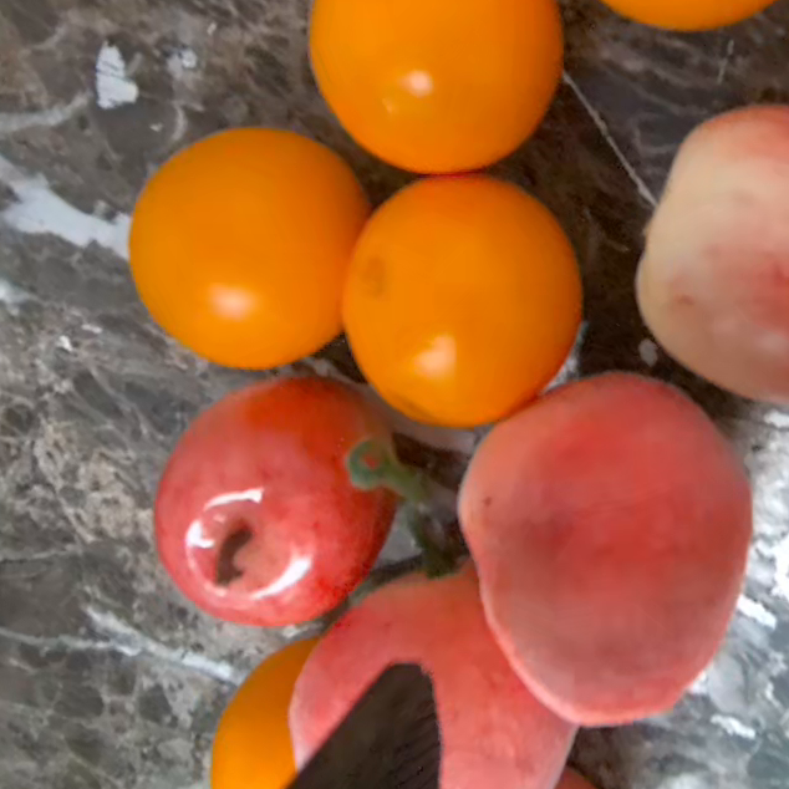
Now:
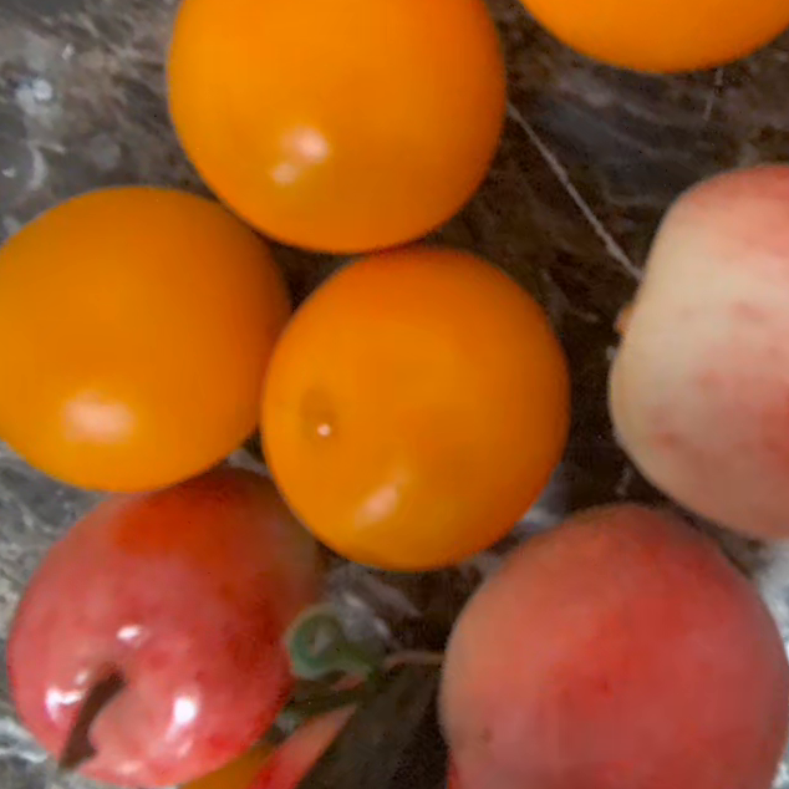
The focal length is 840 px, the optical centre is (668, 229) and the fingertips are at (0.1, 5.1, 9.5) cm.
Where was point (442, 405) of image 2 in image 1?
[500, 284]
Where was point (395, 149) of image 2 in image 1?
[478, 88]
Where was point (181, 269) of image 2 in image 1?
[298, 190]
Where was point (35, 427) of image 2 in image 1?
[185, 305]
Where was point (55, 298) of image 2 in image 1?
[204, 201]
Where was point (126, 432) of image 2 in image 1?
[254, 312]
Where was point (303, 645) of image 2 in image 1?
[357, 461]
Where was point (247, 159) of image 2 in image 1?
[366, 94]
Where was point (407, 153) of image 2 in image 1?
[487, 91]
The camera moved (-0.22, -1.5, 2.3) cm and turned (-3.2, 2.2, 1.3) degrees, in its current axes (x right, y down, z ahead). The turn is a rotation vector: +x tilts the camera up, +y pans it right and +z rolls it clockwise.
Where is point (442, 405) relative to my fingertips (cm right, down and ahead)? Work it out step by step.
Same point in image 1: (500, 284)
Lens distortion: small
With the camera's turn undone = (500, 284) rotated by (3.2, -2.2, -1.3) degrees = (467, 241)
Parallax in y = 241 − 405 = -164 px
Pixels from centre = 241 − 229 = 12 px
Depth = (focal length × move down − pixels from centre × move ahead) / parallax = (840 × (-1.5) − 12 × 2.3) / (-164) = (-1260 − 27.6) / (-164) = -1287.6 / (-164) = 7.9 cm
Right of the camera ≈ -2.1 cm
Down from the camera ≈ 1.5 cm
From the fingertips = (right, down, depth) − fingertips = (-2.1, 1.5, 7.9) − (0.1, 5.1, 9.5) = (-2.2, -3.6, -1.6) cm
Between the fingers? no
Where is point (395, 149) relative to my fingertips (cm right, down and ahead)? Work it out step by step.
Same point in image 1: (478, 88)
Lens distortion: small
With the camera's turn undone = (478, 88) rotated by (3.2, -2.2, -1.3) degrees = (438, 42)
Parallax in y = 42 − 149 = -107 px
Pixels from centre = 42 − 229 = -187 px
Depth = (focal length × move down − pixels from centre × move ahead) / parallax = (840 × (-1.5) − (-187) × 2.3) / (-107) = (-1260 − (-430.1)) / (-107) = -829.9 / (-107) = 7.8 cm
Right of the camera = (x − centre x) × depth / focal length = (395 − 668) × 7.8 / 840 = -2.5 cm
Down from the camera = (y − centre y) × depth / focal length = (149 − 229) × 7.8 / 840 = -0.7 cm
From the fingertips = (right, down, depth) − fingertips = (-2.5, -0.7, 7.8) − (0.1, 5.1, 9.5) = (-2.6, -5.8, -1.7) cm
Between the fingers? no
